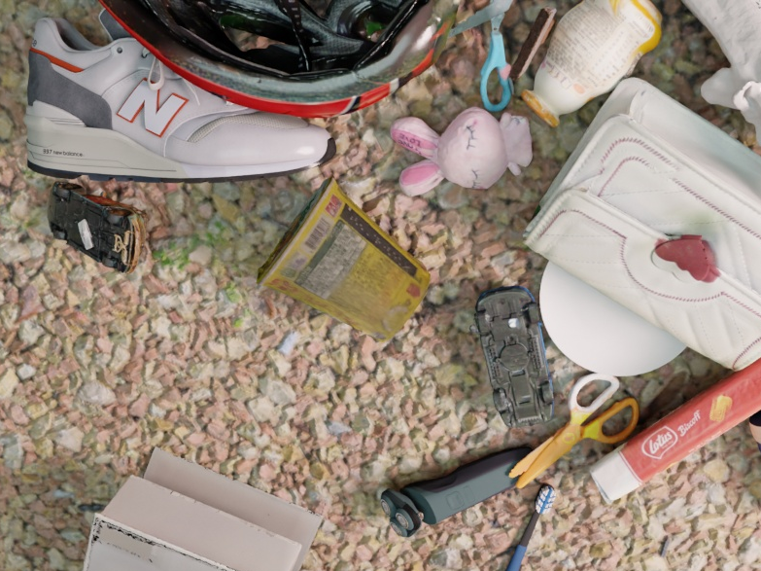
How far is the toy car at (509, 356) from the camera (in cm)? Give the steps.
Opposite edges: (501, 286), (527, 425)
Real size across the line of sight: about 11.6 cm
Size in the image = sqrt((527 - 501)^2 + (425 - 286)^2) = 141 px
Focal length: about 890 px
Distance = focal length * real size / size in the image = 890 * 11.6 / 141 = 73.2 cm
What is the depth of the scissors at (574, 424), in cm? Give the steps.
Opposite edges: (619, 382), (515, 486)
Real size across the line of sight: about 12.4 cm
Size in the image = sqrt((619 - 515)^2 + (486 - 382)^2) = 147 px
Distance = focal length * real size / size in the image = 890 * 12.4 / 147 = 75.1 cm
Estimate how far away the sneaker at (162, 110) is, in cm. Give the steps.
Opposite edges: (25, 122), (333, 138)
Real size across the line of sight: about 22.5 cm
Size in the image = sqrt((333 - 25)^2 + (138 - 122)^2) = 308 px
Distance = focal length * real size / size in the image = 890 * 22.5 / 308 = 65.0 cm
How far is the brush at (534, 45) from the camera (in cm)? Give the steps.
Opposite edges: (552, 7), (516, 76)
Real size across the line of sight: about 5.2 cm
Size in the image = sqrt((552 - 516)^2 + (76 - 7)^2) = 78 px
Distance = focal length * real size / size in the image = 890 * 5.2 / 78 = 59.3 cm
